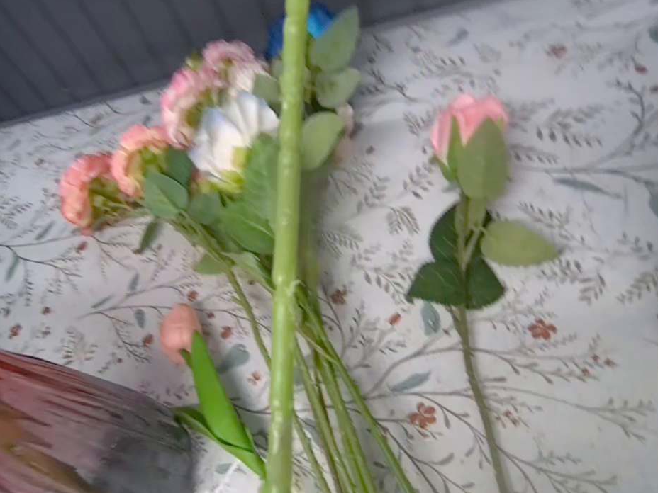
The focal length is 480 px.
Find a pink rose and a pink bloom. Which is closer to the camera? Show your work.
Pink rose: at (142, 146), depth ≈ 46.0 cm
Pink bloom: at (179, 327), depth ≈ 37.2 cm
Depths: 37.2 < 46.0
Closer to the camera: pink bloom
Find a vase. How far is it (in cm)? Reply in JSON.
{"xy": [47, 445], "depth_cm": 24.1}
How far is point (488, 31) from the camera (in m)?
0.447
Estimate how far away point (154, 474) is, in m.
0.297
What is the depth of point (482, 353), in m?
0.308
